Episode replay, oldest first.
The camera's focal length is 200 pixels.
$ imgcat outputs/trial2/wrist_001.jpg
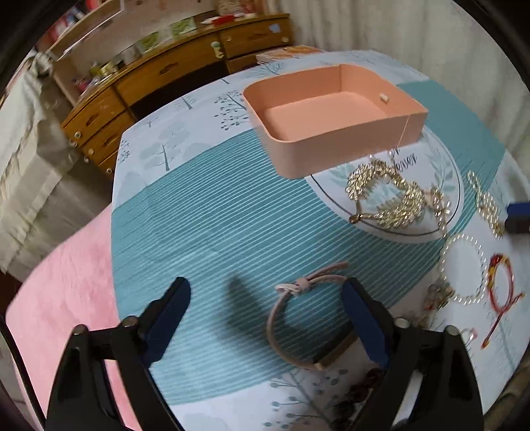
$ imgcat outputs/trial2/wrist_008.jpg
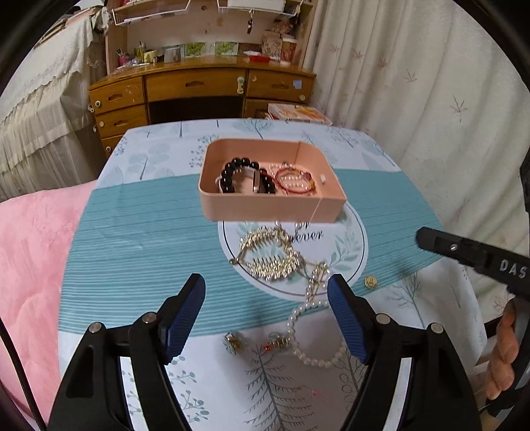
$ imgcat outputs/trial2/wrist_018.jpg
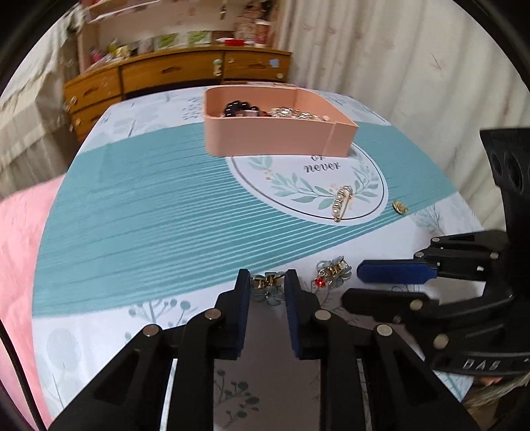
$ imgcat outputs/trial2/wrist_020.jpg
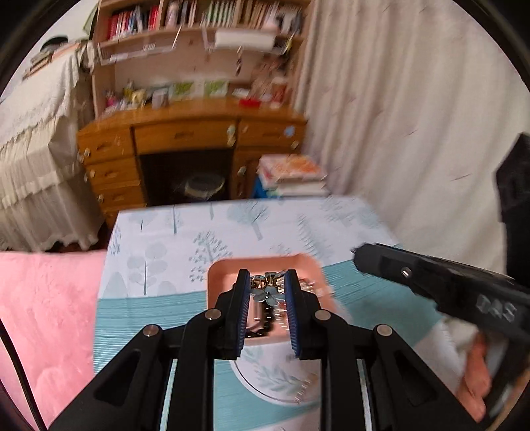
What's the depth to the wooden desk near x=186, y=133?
817 millimeters.
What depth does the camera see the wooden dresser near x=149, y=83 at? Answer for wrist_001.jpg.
619 millimeters.
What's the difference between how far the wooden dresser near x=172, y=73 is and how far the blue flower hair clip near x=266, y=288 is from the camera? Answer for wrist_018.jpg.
554 millimeters.
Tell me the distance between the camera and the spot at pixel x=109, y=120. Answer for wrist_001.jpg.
645 millimeters.
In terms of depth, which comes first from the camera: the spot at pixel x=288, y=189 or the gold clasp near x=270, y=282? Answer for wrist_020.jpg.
The gold clasp near x=270, y=282.
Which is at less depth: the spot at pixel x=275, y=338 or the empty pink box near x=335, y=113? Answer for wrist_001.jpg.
The spot at pixel x=275, y=338.
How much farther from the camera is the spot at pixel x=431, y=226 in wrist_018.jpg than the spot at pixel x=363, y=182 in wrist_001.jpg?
32 millimeters.
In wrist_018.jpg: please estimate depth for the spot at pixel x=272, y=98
278 millimeters.
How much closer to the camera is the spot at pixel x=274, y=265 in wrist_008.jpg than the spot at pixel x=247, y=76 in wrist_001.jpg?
91 millimeters.
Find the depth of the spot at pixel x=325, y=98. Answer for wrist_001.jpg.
231 millimeters.
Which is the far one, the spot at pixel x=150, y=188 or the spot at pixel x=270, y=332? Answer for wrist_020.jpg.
The spot at pixel x=150, y=188.
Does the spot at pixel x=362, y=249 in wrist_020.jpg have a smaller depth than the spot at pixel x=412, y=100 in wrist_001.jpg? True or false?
True.
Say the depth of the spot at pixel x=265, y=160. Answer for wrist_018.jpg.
214 millimeters.
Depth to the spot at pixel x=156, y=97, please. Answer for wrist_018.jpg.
322 millimeters.
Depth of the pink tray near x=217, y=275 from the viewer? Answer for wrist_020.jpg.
311 millimeters.
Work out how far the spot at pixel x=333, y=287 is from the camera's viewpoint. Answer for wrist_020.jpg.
345 millimeters.
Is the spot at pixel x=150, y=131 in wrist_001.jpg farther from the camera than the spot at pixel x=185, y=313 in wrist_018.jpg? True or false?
True.
